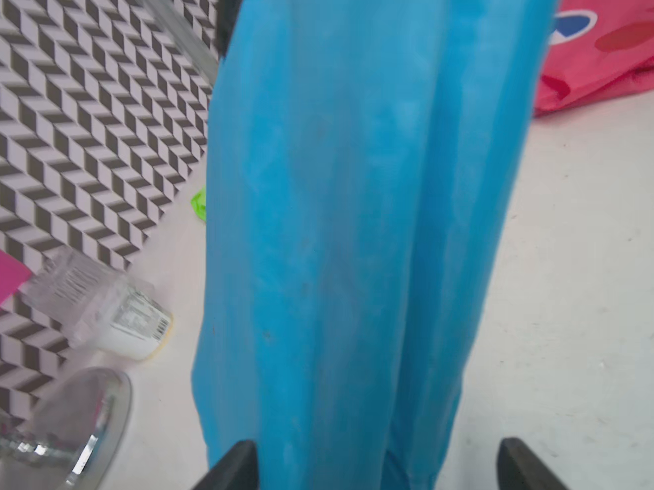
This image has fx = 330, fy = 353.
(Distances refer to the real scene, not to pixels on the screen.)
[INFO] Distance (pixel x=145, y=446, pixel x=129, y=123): 50 cm
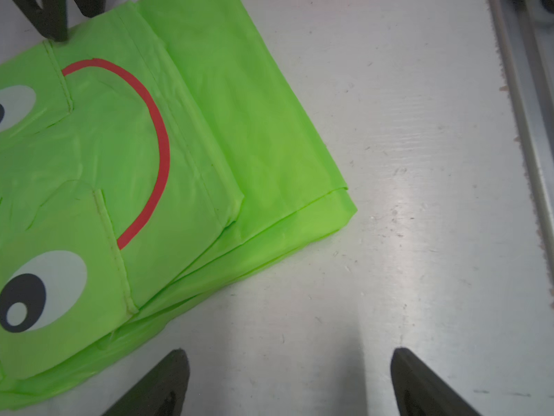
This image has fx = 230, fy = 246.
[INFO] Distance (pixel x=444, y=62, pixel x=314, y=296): 17 cm
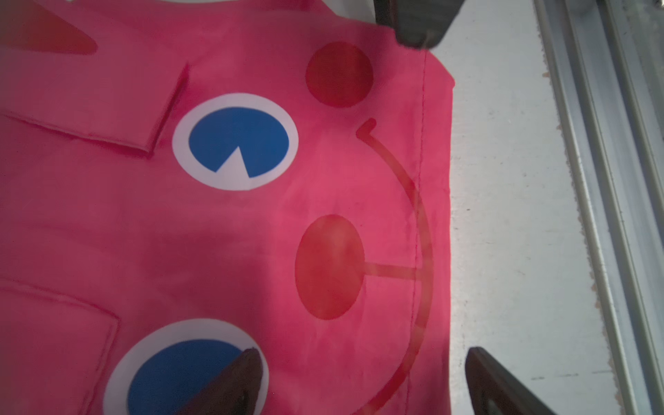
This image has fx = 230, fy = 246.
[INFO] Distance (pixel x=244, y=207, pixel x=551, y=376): 17 cm
